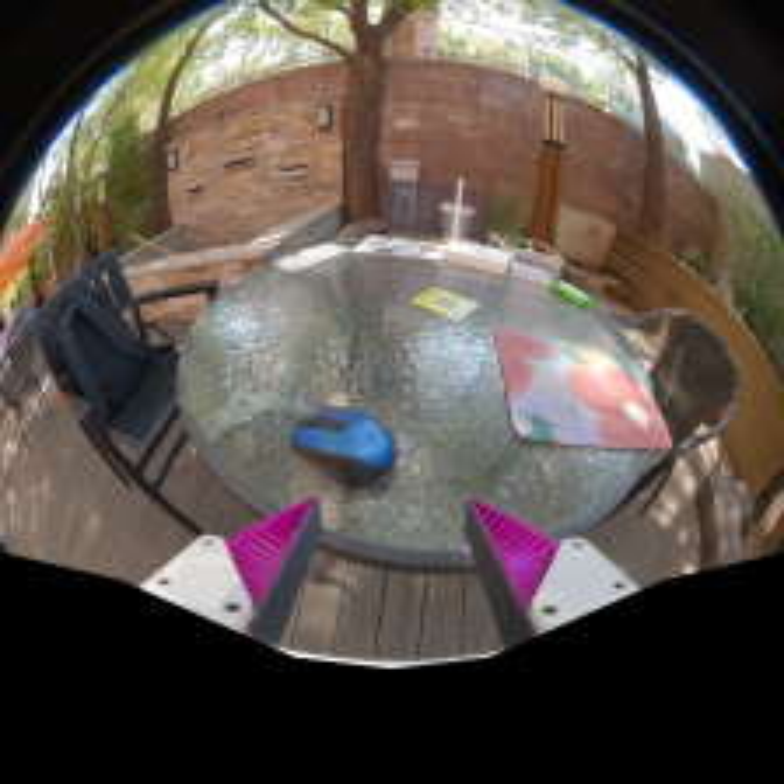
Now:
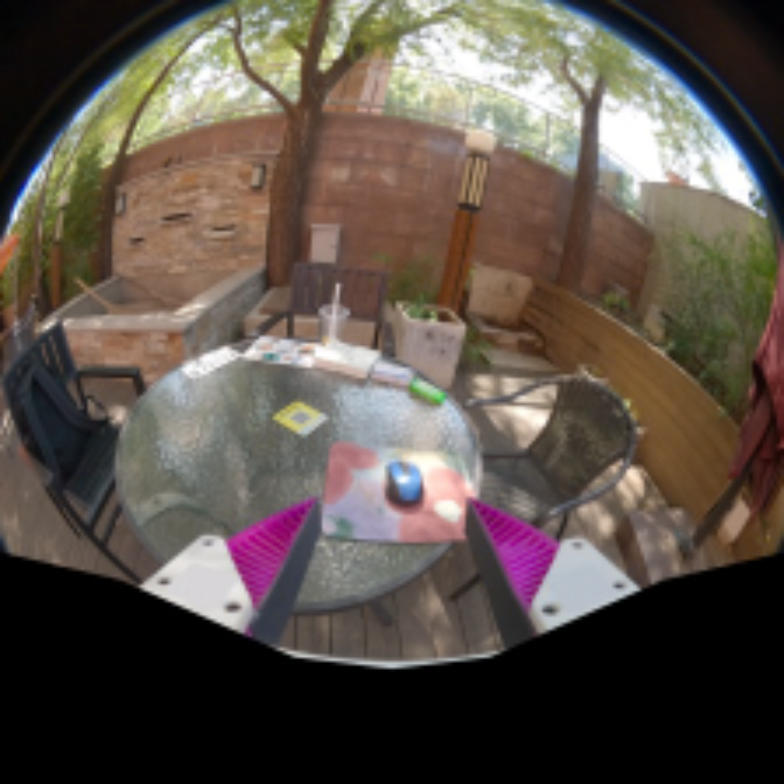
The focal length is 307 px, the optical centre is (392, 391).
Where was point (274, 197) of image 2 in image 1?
[346, 134]
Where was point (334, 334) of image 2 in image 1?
[456, 233]
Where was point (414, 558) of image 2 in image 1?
[625, 466]
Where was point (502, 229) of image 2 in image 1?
[582, 172]
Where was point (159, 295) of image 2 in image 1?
[227, 238]
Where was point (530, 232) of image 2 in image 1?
[609, 179]
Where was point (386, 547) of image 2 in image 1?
[593, 453]
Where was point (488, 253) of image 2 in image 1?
[569, 195]
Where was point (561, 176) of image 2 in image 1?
[631, 130]
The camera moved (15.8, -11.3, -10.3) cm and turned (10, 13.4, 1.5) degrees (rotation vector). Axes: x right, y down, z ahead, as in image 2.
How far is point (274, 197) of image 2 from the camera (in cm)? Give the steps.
Match in image 1: (346, 134)
Lens distortion: too large to triangulate
Depth ≈ 257.9 cm
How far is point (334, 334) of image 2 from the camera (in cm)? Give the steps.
Match in image 1: (456, 233)
Lens distortion: too large to triangulate
Depth ≈ 88.4 cm
